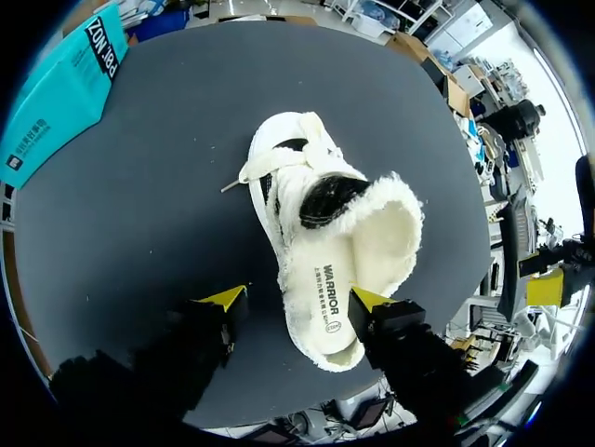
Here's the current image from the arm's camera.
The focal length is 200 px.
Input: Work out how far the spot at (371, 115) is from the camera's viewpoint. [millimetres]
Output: Approximately 263 millimetres.
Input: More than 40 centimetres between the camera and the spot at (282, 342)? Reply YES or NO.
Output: NO.
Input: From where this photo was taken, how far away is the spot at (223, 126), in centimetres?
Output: Approximately 20 centimetres.
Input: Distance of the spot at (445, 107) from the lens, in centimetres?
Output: Approximately 38 centimetres.
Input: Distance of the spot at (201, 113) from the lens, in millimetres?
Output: Approximately 191 millimetres.
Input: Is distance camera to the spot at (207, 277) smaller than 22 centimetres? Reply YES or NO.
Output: YES.
